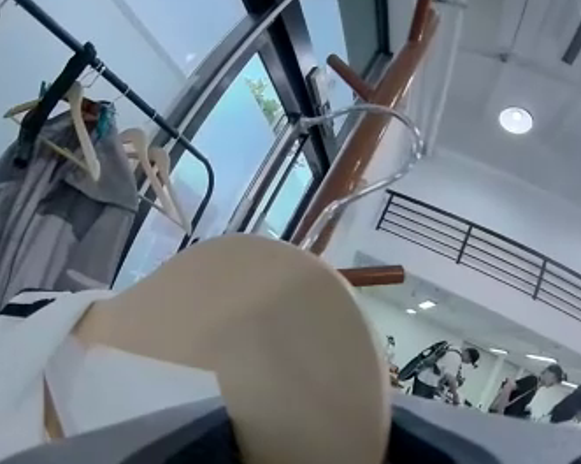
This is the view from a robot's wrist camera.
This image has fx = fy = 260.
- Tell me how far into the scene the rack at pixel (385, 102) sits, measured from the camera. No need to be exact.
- 266 mm
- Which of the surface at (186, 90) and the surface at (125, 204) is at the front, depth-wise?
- The surface at (125, 204)
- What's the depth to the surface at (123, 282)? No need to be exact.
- 1178 mm
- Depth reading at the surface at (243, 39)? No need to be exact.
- 1176 mm
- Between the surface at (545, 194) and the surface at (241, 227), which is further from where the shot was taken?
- The surface at (545, 194)
